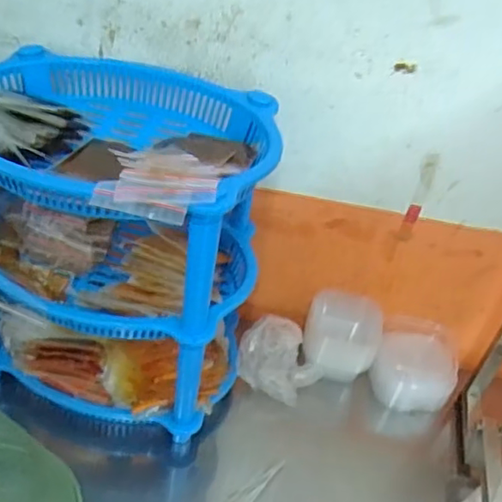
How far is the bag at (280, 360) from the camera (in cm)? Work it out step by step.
Opposite edges: (255, 322), (315, 382)
Real span ≈ 9.4 cm
Apparent span = √((315 - 255)² + (382 - 322)²) = 85 px
Focal length ≈ 600 px
Distance = focal length · real span / apparent span = 600 · 9.4 / 85 = 66.4 cm
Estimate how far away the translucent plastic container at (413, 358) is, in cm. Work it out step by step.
Opposite edges: (407, 316), (407, 412)
Real span ≈ 10.9 cm
Apparent span = 412 - 316 = 96 px
Distance = focal length · real span / apparent span = 600 · 10.9 / 96 = 68.1 cm
